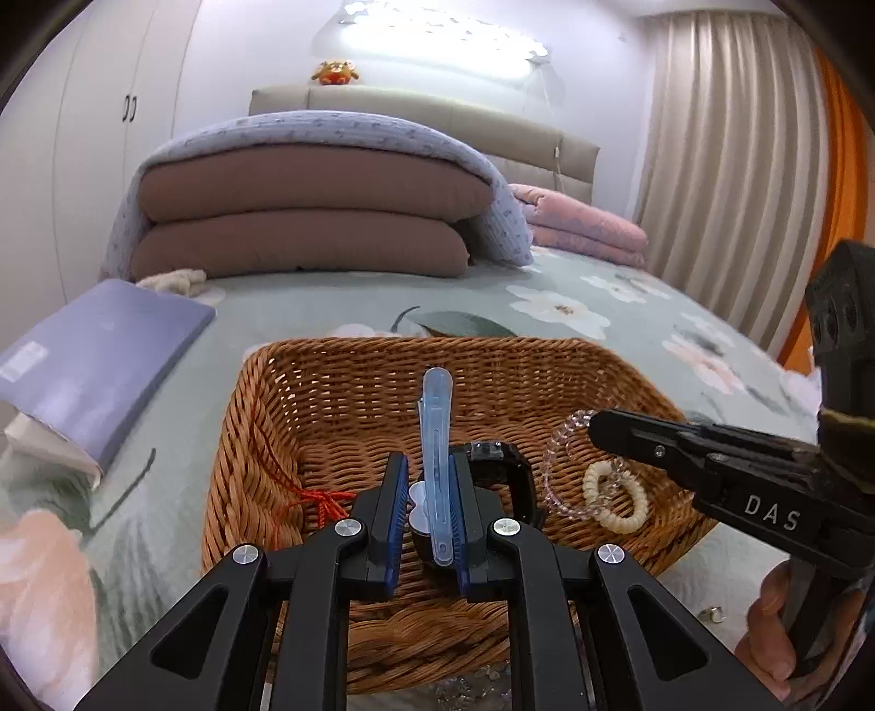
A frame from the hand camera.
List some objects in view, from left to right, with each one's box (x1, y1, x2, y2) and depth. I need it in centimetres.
- folded brown blanket: [131, 209, 468, 281], 47.5 cm
- folded brown blanket: [139, 144, 493, 224], 42.6 cm
- brown wicker basket: [202, 338, 713, 693], 21.7 cm
- red string: [258, 428, 356, 549], 16.3 cm
- black watch: [463, 440, 546, 530], 15.3 cm
- folded pink blanket: [510, 184, 648, 253], 109.3 cm
- folded pink blanket: [532, 225, 645, 269], 115.5 cm
- cream hair tie: [583, 461, 649, 534], 19.6 cm

